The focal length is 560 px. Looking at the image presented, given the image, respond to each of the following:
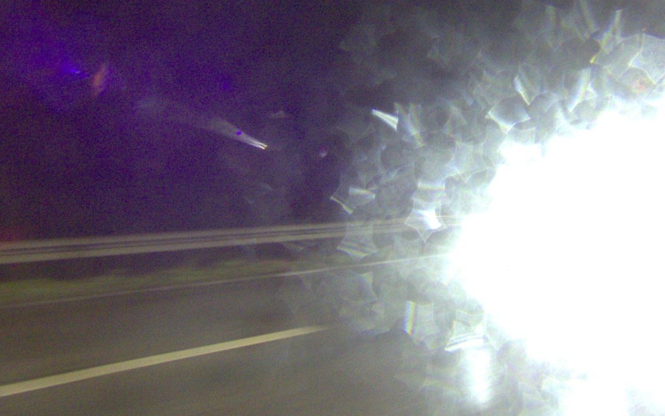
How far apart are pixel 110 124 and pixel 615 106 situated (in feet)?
79.0

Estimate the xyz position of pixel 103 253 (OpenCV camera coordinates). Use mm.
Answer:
(-3517, 671, 8935)

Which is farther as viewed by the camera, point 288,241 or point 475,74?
point 475,74

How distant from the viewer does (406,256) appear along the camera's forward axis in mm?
11611

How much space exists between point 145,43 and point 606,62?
22417 mm

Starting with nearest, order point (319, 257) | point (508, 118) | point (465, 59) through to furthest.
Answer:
point (319, 257) < point (508, 118) < point (465, 59)

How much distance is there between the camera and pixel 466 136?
21.8 m

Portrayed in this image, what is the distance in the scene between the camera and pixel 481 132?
20.6 meters

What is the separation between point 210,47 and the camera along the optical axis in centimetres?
2909

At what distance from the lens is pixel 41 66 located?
3044cm

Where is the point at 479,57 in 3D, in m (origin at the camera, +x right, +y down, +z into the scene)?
(8.13, -7.94, 30.18)

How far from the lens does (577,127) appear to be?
77.4ft

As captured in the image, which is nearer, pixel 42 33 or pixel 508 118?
pixel 508 118

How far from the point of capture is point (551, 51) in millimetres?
24106

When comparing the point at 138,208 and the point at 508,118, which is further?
the point at 508,118

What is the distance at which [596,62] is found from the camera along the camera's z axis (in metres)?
24.0

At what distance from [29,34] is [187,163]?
665 inches

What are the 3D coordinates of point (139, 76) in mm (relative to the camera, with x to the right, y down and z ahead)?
(-7634, -5024, 22488)

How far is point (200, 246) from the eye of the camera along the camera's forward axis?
976 centimetres

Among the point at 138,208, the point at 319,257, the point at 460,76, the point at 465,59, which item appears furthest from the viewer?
the point at 465,59

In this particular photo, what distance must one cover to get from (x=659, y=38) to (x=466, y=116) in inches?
2233

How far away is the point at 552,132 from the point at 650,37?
5583cm

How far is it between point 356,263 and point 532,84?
1733cm
